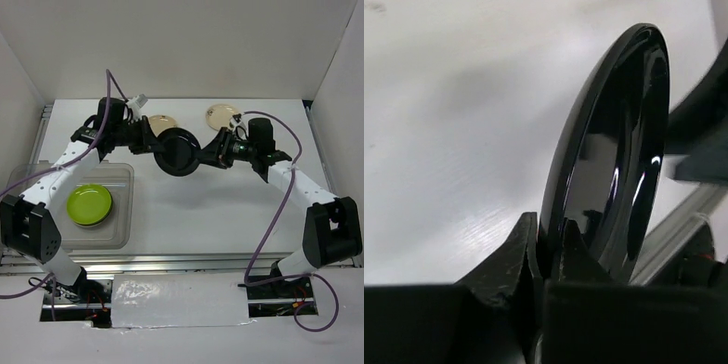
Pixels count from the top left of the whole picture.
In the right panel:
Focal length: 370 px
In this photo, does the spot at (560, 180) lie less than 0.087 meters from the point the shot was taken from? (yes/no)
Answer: No.
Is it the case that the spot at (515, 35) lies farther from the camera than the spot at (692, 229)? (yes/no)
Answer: No.
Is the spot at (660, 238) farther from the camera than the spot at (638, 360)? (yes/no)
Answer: Yes.
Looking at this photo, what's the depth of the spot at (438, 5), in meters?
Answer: 0.340 meters.
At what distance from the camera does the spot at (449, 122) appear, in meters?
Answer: 0.356 meters.
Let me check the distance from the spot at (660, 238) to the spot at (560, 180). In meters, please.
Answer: 0.516 meters.
